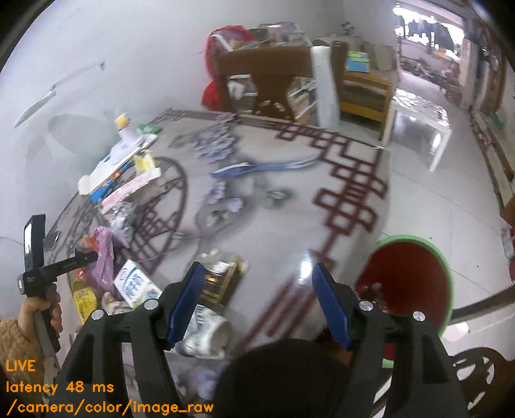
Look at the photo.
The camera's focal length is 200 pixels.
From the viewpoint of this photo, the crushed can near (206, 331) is 0.167 meters away.
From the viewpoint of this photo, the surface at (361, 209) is 0.273 meters away.
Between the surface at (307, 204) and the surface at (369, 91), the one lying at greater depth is the surface at (369, 91).
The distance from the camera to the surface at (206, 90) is 0.862 meters.
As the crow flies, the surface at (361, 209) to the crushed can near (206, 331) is 0.264 meters.
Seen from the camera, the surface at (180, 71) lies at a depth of 0.701 meters.
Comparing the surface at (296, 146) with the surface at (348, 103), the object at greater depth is the surface at (348, 103).
